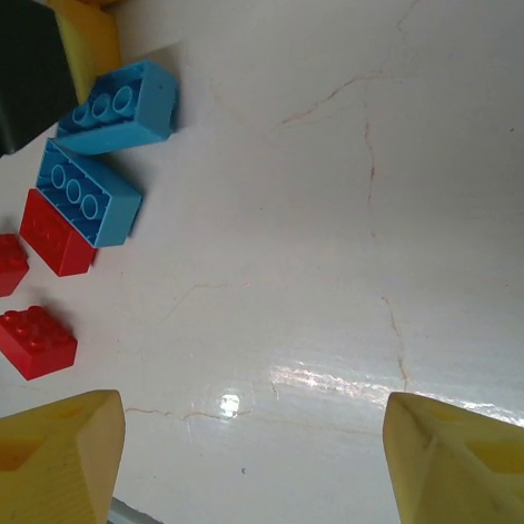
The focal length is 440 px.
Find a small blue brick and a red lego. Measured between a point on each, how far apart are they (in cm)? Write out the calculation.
Small blue brick: at (96, 200), depth ~ 22.2 cm
Red lego: at (39, 346), depth ~ 26.6 cm
Offset across the image ~ 9.8 cm
Depth offset = 26.6 - 22.2 = 4.4 cm
Straight-line distance = sqrt(offset across the image**2 + depth offset**2) = sqrt(9.8**2 + 4.4**2) = 10.7 cm
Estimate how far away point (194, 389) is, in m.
0.227
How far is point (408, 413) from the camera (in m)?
0.081
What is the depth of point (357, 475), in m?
0.178
